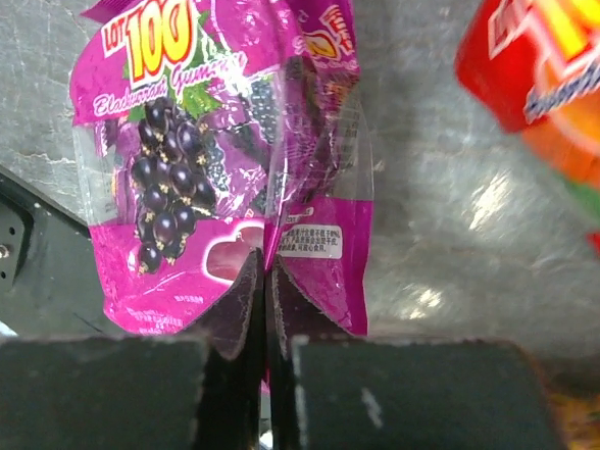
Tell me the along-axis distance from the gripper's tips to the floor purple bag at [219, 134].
About 0.033 meters
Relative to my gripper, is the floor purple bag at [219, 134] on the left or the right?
Left
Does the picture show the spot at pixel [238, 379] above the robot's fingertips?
No
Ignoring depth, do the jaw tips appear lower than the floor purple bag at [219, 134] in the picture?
Yes
